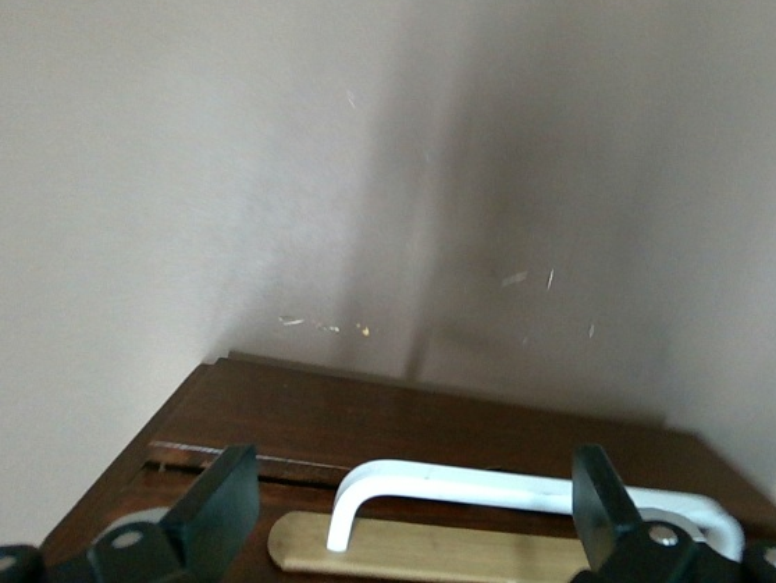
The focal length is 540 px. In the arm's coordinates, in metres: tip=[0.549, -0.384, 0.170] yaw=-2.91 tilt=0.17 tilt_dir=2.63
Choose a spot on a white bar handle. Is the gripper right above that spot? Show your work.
White bar handle: at (529, 491)
Spot straight below the gripper: (397, 297)
Error right in the image: about 0.042 m
Error up in the image: about -0.034 m
Image right, in the arm's axes = (cos(yaw), sin(yaw)) = (cos(-2.91), sin(-2.91)) = (-0.973, -0.230)
Image up, in the arm's axes = (-sin(yaw), cos(yaw)) = (0.230, -0.973)
Move = error right * image right + error up * image up = 0.042 * (-0.973, -0.230) + (-0.034) * (0.230, -0.973) = (-0.049, 0.023) m
Goal = tip + move = (0.549, -0.384) + (-0.049, 0.023) = (0.500, -0.361) m
Length of the move = sqrt((-0.049)^2 + 0.023^2) = 0.054 m
Lined up (within 0.02 m)? 0.054 >= 0.02, so no
